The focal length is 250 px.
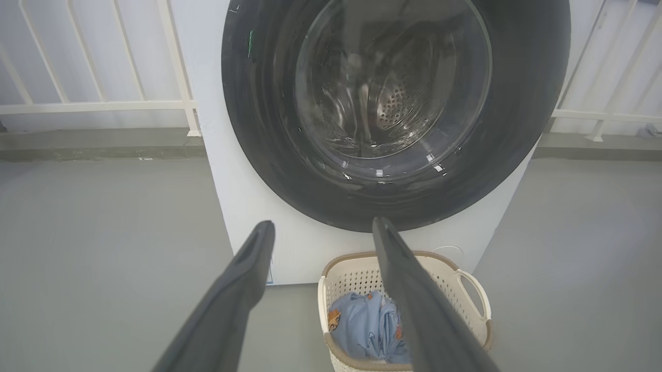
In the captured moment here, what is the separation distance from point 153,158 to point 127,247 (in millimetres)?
662

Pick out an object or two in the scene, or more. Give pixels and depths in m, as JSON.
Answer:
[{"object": "door", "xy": [247, 129], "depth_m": 0.379}]

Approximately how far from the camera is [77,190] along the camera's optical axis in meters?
0.983

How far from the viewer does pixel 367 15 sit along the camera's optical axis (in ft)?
1.147

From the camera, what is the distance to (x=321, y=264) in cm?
59.1

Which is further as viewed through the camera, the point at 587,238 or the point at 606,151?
the point at 606,151

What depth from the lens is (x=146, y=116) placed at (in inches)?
51.09

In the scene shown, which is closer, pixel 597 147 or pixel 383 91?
pixel 383 91

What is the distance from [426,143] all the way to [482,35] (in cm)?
18.6

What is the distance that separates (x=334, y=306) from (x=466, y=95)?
0.486 meters

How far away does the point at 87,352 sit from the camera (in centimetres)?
49.1

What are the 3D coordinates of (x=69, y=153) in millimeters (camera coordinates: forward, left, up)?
(1159, 1253, 224)

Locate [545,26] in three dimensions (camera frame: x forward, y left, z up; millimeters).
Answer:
(319, -284, 230)

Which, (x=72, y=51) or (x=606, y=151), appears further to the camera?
(x=606, y=151)

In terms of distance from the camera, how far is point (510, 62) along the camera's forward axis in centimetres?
35.6

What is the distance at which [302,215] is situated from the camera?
1.665ft

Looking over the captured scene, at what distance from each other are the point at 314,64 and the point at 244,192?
0.819 feet

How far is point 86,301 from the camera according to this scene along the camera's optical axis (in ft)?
1.916
